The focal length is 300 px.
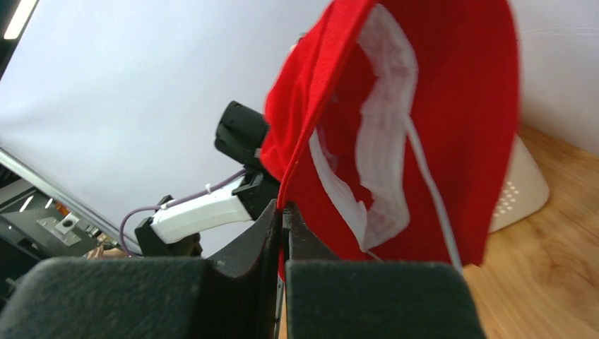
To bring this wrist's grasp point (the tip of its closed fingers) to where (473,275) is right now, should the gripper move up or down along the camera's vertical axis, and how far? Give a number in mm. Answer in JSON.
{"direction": "down", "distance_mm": 146}

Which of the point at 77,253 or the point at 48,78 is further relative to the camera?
the point at 77,253

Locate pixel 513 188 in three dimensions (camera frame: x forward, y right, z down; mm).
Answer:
(437, 315, 30)

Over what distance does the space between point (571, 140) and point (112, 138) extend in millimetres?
1028

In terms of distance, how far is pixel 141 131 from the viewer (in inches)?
32.92

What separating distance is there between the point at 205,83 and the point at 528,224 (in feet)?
2.391

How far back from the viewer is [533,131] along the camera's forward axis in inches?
22.34

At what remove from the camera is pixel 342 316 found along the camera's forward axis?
0.030 metres

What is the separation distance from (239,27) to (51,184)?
76.0 cm

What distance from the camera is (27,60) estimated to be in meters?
0.774

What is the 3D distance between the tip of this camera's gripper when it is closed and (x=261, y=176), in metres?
0.269

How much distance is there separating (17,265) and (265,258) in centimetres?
548.0

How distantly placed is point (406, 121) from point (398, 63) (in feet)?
0.109

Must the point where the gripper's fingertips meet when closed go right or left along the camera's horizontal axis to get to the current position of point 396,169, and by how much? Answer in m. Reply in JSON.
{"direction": "right", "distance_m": 0.067}

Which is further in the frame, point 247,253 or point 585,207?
point 585,207

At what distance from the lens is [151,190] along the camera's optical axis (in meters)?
0.913

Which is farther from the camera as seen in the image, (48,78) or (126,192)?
(126,192)

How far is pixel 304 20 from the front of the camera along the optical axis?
2.289 feet

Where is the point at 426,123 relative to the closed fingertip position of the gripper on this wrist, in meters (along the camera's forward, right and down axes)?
(0.025, 0.081, -0.045)

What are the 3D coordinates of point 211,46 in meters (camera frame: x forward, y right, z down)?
(0.732, -0.206, -0.294)

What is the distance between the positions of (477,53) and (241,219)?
0.375m

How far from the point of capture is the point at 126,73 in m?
0.772

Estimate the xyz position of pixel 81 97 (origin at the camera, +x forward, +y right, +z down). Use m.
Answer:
(0.807, -0.578, -0.188)

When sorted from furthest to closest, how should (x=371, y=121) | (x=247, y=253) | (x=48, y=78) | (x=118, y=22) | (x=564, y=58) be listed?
1. (x=48, y=78)
2. (x=118, y=22)
3. (x=564, y=58)
4. (x=371, y=121)
5. (x=247, y=253)

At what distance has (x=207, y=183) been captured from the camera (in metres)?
0.891

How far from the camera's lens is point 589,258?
36.6 centimetres

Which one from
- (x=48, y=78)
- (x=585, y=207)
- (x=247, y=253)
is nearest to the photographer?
(x=247, y=253)
